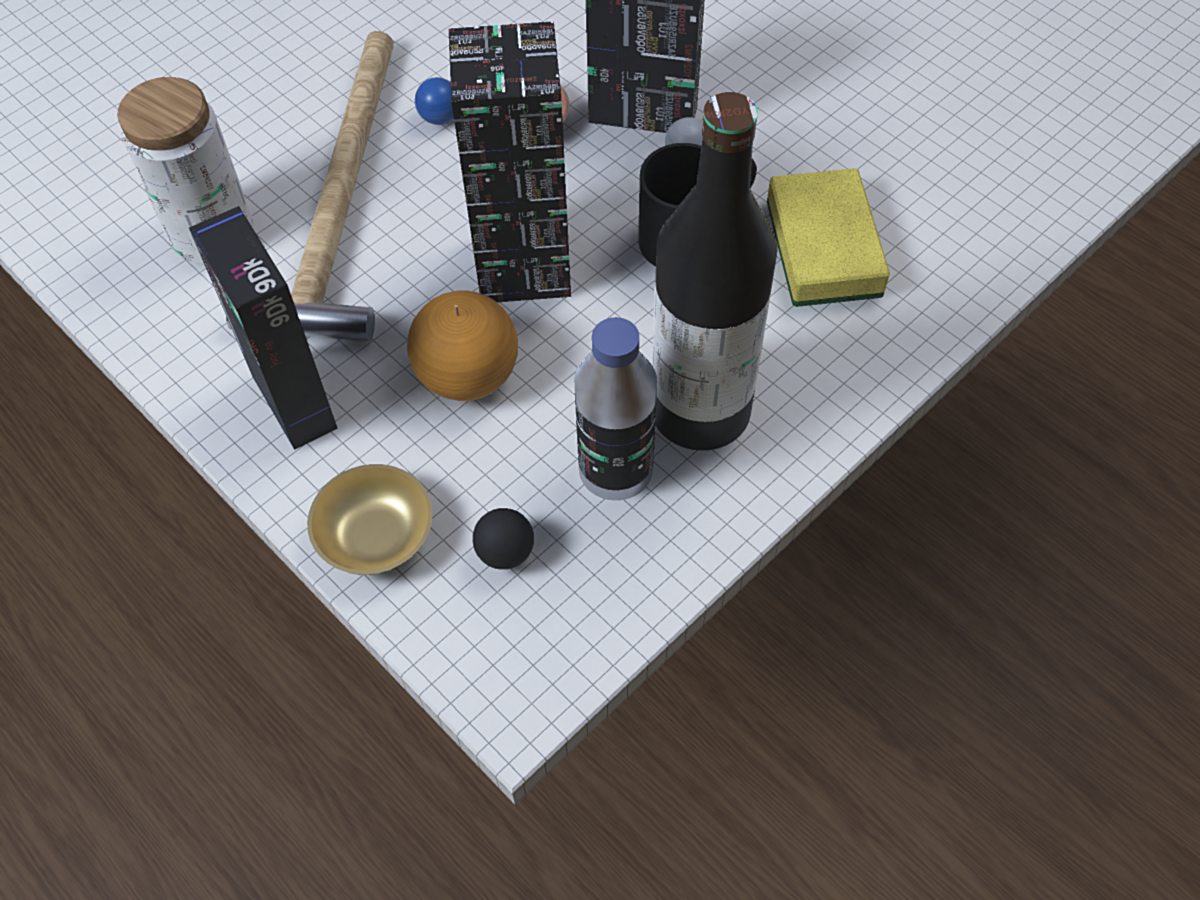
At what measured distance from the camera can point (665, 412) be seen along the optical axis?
93.3cm

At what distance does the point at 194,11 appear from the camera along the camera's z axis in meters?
1.208

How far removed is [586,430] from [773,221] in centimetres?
30.1

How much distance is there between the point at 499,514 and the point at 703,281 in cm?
21.7

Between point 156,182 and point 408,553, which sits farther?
point 156,182

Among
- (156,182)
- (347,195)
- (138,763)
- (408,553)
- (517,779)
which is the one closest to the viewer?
(517,779)

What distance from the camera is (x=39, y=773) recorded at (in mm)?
1574

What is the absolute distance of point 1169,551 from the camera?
1.712m

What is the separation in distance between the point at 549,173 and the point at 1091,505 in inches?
44.40

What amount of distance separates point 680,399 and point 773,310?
0.160 meters

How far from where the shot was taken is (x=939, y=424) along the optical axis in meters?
1.818

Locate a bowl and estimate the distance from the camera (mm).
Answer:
[369,519], 923 mm

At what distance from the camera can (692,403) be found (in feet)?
2.959

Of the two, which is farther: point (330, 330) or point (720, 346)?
point (330, 330)

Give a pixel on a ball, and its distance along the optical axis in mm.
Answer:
[503, 538], 873 mm

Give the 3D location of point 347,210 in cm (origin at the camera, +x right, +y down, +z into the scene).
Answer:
(-20.8, -19.7, 106.3)

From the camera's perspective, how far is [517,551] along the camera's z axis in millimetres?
877

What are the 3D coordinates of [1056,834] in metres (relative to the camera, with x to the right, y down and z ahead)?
(0.538, 0.453, 1.522)

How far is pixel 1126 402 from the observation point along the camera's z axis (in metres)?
1.833
